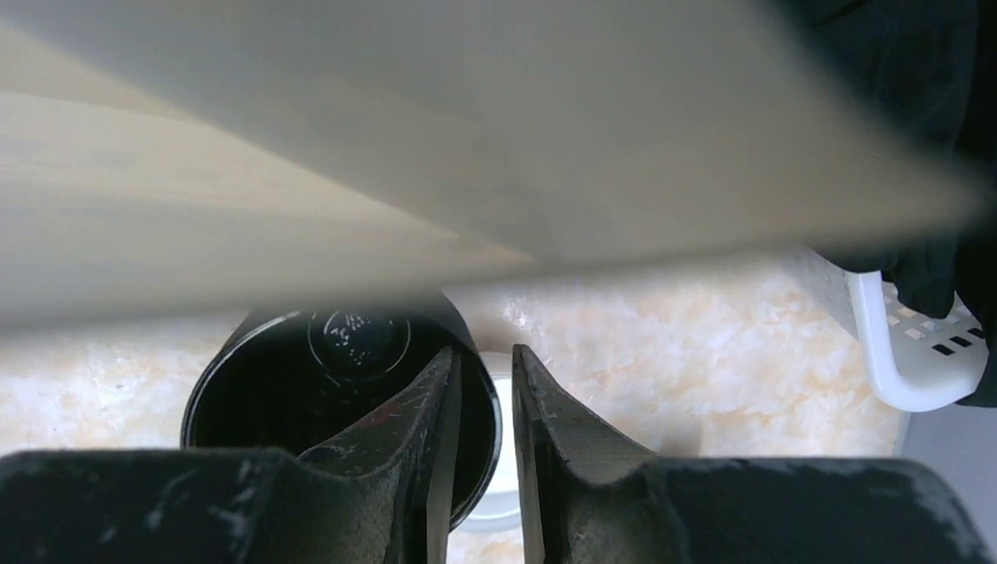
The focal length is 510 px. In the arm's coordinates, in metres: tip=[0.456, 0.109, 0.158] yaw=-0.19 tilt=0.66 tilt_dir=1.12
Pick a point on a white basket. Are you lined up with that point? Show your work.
White basket: pixel (925, 353)
Spot straight below the gripper: (485, 355)
Gap right in the picture: about 0.231 m
Gap up in the picture: about -0.035 m
Picture right, in the arm's axes = (cos(yaw), sin(yaw)) = (cos(-0.19), sin(-0.19)) = (0.982, -0.189)
Picture up, in the arm's axes = (-sin(yaw), cos(yaw)) = (0.189, 0.982)
Move = gap right * picture right + gap up * picture up = 0.231 * (0.982, -0.189) + (-0.035) * (0.189, 0.982) = (0.220, -0.078) m
Target = tip + move = (0.456, 0.109) + (0.220, -0.078) = (0.676, 0.031) m
Distance to move = sqrt(0.220^2 + (-0.078)^2) = 0.233 m
Lined up (within 0.02 m)? 0.233 >= 0.02, so no
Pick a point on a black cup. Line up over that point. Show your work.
Black cup: pixel (309, 367)
Spot straight below the gripper: (485, 355)
Gap right in the picture: about -0.057 m
Gap up in the picture: about -0.018 m
Picture right, in the arm's axes = (cos(yaw), sin(yaw)) = (cos(-0.19), sin(-0.19)) = (0.982, -0.189)
Picture up, in the arm's axes = (-sin(yaw), cos(yaw)) = (0.189, 0.982)
Move = gap right * picture right + gap up * picture up = -0.057 * (0.982, -0.189) + (-0.018) * (0.189, 0.982) = (-0.059, -0.007) m
Target = tip + move = (0.456, 0.109) + (-0.059, -0.007) = (0.397, 0.102) m
Distance to move = sqrt((-0.059)^2 + (-0.007)^2) = 0.059 m
Lined up already (within 0.02 m)? 0.059 >= 0.02, so no
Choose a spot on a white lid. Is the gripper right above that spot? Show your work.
White lid: pixel (503, 492)
Spot straight below the gripper: (485, 355)
Gap right in the picture: about 0.033 m
Gap up in the picture: about -0.133 m
Picture right, in the arm's axes = (cos(yaw), sin(yaw)) = (cos(-0.19), sin(-0.19)) = (0.982, -0.189)
Picture up, in the arm's axes = (-sin(yaw), cos(yaw)) = (0.189, 0.982)
Move = gap right * picture right + gap up * picture up = 0.033 * (0.982, -0.189) + (-0.133) * (0.189, 0.982) = (0.007, -0.137) m
Target = tip + move = (0.456, 0.109) + (0.007, -0.137) = (0.463, -0.028) m
Distance to move = sqrt(0.007^2 + (-0.137)^2) = 0.137 m
Lined up (within 0.02 m)? 0.137 >= 0.02, so no
